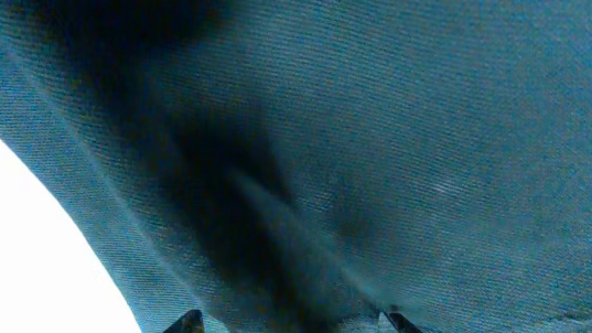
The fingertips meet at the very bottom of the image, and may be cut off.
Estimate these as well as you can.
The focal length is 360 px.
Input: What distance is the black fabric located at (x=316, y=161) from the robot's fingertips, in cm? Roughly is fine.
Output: 4 centimetres
